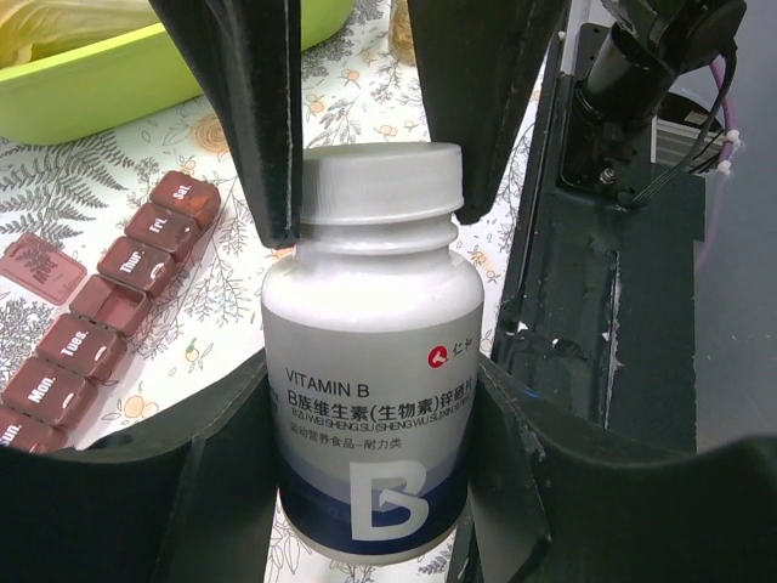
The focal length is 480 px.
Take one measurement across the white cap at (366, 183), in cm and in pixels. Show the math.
Real size ≈ 3.1 cm
Endpoints: (303, 186), (461, 180)
Size in pixels = √((461 - 303)² + (186 - 180)²) = 158 px
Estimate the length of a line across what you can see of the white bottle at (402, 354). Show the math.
Real size ≈ 4.5 cm
Endpoints: (266, 354), (477, 354)
Size in pixels = 477 - 266 = 211 px
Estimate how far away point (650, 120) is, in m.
0.389
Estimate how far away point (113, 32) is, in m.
0.320
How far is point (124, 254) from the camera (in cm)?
29.1
